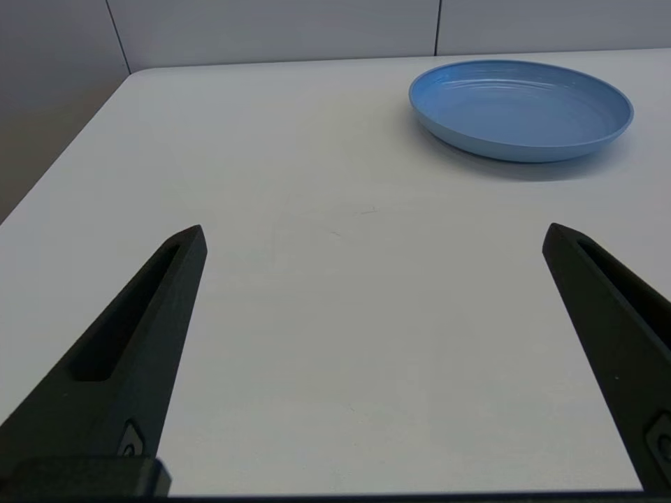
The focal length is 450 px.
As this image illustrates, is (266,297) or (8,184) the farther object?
(8,184)

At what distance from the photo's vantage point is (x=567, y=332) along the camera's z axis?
9.54 inches

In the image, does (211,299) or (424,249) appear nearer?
(211,299)

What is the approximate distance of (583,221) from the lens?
31.5 cm

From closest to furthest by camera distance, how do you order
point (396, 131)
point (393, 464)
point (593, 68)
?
point (393, 464), point (396, 131), point (593, 68)

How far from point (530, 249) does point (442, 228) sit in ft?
0.196

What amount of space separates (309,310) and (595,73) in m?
0.488

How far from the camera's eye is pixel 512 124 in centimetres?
42.7

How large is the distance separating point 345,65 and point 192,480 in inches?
20.17

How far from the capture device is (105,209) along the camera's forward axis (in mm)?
352

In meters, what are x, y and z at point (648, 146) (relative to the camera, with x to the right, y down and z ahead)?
(0.278, -0.093, 0.390)

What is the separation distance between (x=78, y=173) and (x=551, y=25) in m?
0.573

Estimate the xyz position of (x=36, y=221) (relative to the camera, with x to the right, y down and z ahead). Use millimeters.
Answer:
(-226, -23, 345)

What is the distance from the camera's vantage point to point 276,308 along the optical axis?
0.871 ft

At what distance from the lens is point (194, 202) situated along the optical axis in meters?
0.354

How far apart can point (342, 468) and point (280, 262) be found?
0.140 metres

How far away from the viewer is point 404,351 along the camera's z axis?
238 mm

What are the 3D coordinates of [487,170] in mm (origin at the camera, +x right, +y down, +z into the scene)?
(126, -67, 370)

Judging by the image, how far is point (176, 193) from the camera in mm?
364

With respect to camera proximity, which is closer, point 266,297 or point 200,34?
point 266,297

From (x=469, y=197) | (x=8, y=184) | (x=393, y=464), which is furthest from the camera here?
(x=8, y=184)

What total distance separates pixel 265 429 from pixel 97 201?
0.250m

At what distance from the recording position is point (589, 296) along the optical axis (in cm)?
10.0
